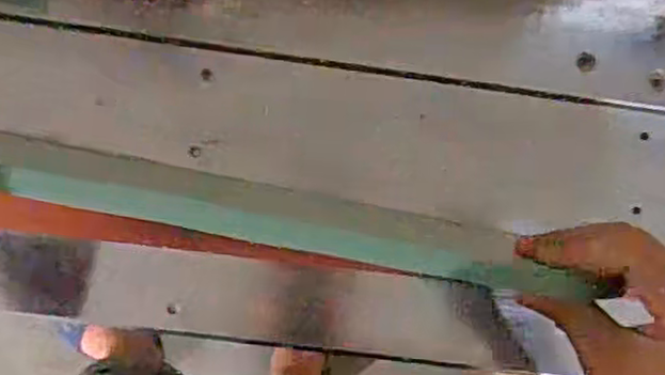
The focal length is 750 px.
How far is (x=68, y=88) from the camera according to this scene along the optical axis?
1.846 feet

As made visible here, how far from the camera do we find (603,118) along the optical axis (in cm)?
59.0

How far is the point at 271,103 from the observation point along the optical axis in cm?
60.3

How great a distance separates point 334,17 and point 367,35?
3.0 centimetres

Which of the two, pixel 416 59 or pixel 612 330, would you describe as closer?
pixel 612 330

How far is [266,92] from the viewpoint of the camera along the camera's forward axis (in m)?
0.60

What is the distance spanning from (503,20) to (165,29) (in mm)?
262

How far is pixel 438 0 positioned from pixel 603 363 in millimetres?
303

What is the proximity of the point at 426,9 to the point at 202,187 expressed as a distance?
0.23 meters

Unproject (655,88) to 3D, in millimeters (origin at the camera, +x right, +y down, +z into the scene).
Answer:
(251, -77, 576)

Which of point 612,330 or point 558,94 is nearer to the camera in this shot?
point 612,330

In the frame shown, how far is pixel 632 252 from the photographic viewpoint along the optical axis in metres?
0.41

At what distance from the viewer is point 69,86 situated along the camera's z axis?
1.847 ft

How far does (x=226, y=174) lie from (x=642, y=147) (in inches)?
12.97

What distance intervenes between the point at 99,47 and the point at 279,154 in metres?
0.16

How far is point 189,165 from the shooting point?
23.16 inches

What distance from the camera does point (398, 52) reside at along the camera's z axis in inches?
23.44

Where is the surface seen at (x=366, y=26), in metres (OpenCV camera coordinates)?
(0.027, -0.128, 0.589)

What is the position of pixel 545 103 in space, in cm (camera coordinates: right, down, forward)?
(17.2, -6.8, 60.0)

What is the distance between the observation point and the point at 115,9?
1.846 ft

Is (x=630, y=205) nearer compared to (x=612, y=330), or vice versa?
(x=612, y=330)
